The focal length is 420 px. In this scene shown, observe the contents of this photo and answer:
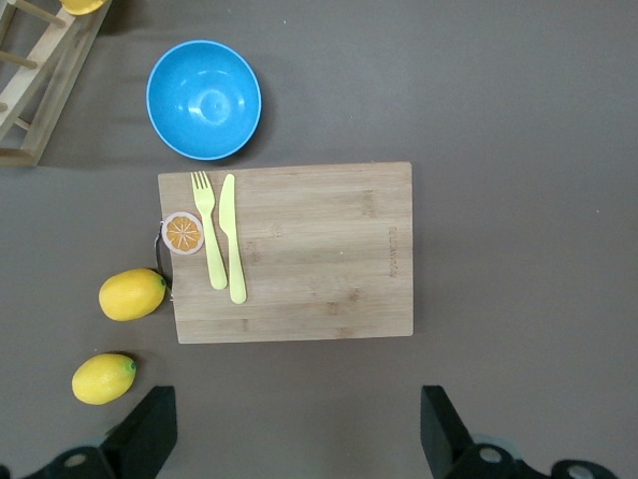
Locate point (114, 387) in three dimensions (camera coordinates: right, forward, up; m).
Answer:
(-0.276, 0.563, -0.199)

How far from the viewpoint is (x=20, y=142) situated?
548 millimetres

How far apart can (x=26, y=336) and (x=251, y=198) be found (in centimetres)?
39.5

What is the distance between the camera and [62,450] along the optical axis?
2.107 ft

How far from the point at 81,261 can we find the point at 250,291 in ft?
0.796

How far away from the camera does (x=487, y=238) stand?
1.839 ft

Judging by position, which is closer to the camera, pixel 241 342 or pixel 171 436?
pixel 171 436

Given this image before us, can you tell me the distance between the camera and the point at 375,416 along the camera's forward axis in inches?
24.24

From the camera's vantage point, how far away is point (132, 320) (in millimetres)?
598

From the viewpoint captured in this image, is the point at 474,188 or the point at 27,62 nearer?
the point at 27,62

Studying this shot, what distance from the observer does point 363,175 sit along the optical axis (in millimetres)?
536

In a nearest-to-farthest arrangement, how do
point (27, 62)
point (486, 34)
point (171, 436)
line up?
point (171, 436) < point (27, 62) < point (486, 34)

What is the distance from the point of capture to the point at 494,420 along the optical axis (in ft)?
2.007

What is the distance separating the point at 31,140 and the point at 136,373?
348 mm

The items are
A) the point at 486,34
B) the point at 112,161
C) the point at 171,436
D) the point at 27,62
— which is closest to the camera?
the point at 171,436

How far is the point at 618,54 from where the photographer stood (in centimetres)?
51.1

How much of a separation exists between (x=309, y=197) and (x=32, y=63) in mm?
343

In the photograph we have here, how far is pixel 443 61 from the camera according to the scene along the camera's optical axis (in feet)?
1.702

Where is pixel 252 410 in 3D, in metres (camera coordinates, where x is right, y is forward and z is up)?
(-0.098, 0.620, -0.255)

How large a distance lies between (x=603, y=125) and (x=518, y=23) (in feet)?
0.564

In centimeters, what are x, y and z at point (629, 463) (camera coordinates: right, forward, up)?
(47.0, 61.9, -33.9)

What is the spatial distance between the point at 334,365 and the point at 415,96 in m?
0.386

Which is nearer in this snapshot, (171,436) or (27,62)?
(171,436)
